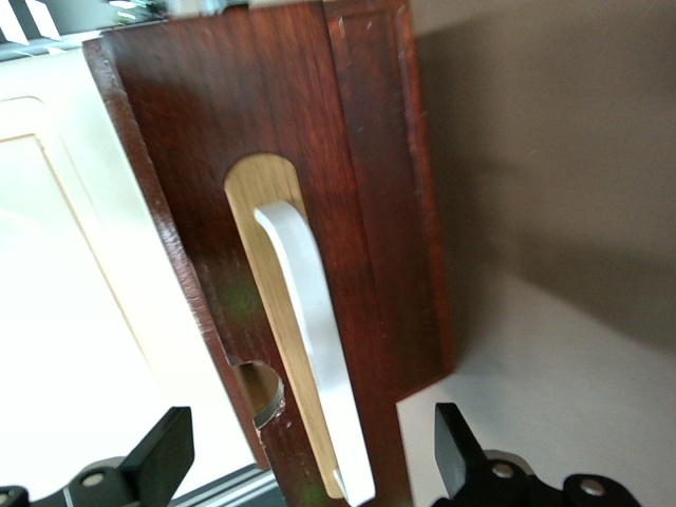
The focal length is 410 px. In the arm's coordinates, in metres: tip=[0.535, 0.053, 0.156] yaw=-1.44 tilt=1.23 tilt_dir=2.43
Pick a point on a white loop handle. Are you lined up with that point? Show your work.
White loop handle: at (315, 342)
Where the gripper would land, going straight down: (596, 258)
Offset right in the image ≈ -0.014 m
Offset up in the image ≈ 0.011 m (measured parallel to the ground, though from here the point appears below the landing spot)
Image right, in the arm's axes = (cos(yaw), sin(yaw)) = (cos(-1.44), sin(-1.44)) = (0.130, -0.991)
Image up, in the arm's axes = (-sin(yaw), cos(yaw)) = (0.991, 0.130)
Move = offset right × image right + offset up × image up = -0.014 × (0.130, -0.991) + 0.011 × (0.991, 0.130) = (0.009, 0.015) m
New position = tip + move = (0.535, 0.053) + (0.009, 0.015) = (0.544, 0.068) m
Distance to move = √(0.009² + 0.015²) = 0.017 m
Lined up (within 0.02 m)? 0.017 < 0.02, so yes
